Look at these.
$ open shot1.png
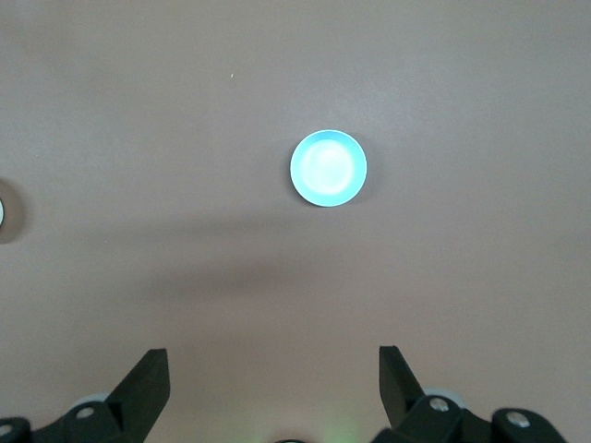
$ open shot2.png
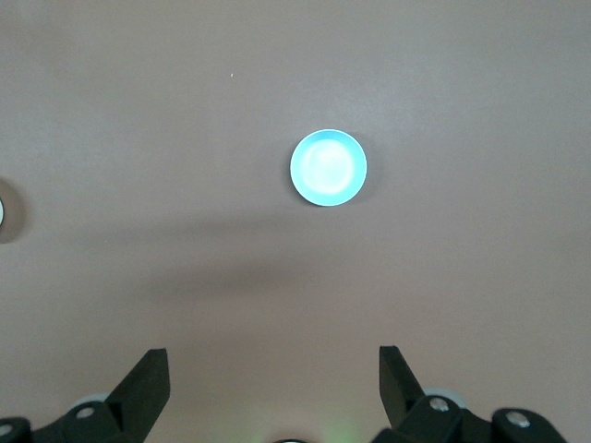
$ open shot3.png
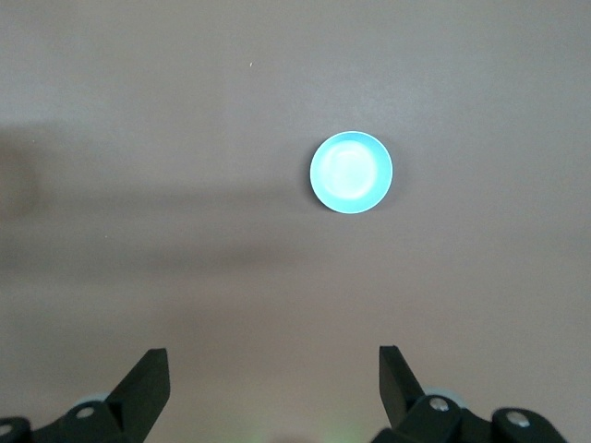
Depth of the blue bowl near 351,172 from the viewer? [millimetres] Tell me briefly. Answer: Close to 548 mm.
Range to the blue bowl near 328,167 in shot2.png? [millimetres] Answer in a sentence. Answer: It's roughly 591 mm from the lens.
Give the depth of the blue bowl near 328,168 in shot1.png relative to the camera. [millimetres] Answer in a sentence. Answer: The depth is 591 mm.
